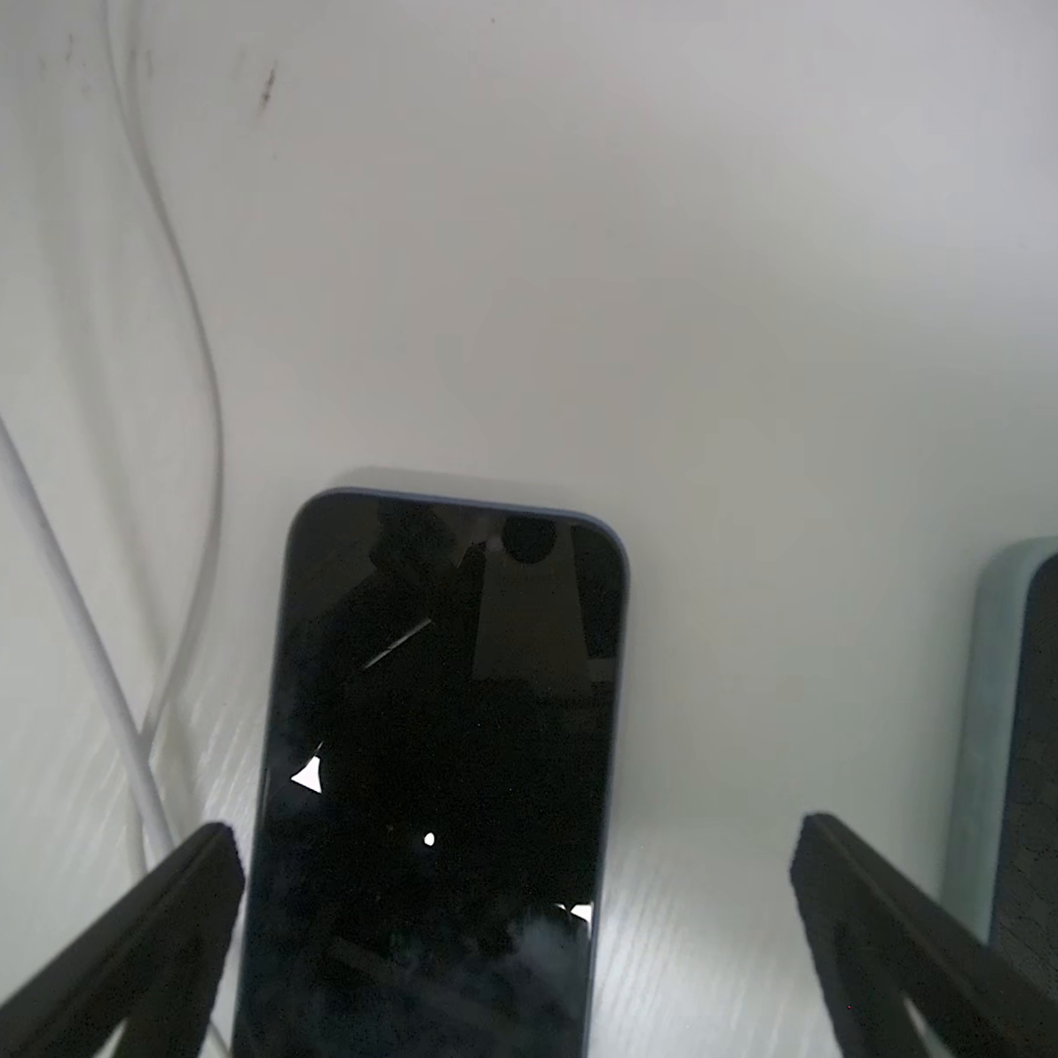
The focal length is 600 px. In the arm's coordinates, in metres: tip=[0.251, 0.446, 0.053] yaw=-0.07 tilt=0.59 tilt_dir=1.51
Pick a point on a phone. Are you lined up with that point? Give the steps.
Phone: pixel (452, 731)
Where the gripper would land: (516, 795)
Offset right in the image ~ -0.013 m
Offset up in the image ~ 0.011 m
Image right, in the arm's axes = (cos(yaw), sin(yaw)) = (cos(-0.07), sin(-0.07)) = (0.998, -0.070)
Image up, in the arm's axes = (-sin(yaw), cos(yaw)) = (0.070, 0.998)
Move = offset right * image right + offset up * image up = -0.013 * (0.998, -0.070) + 0.011 * (0.070, 0.998) = (-0.012, 0.012) m
Target = tip + move = (0.251, 0.446) + (-0.012, 0.012) = (0.239, 0.458) m
Distance to move = sqrt((-0.012)**2 + 0.012**2) = 0.017 m
Lined up (within 0.02 m)? 0.017 < 0.02, so yes
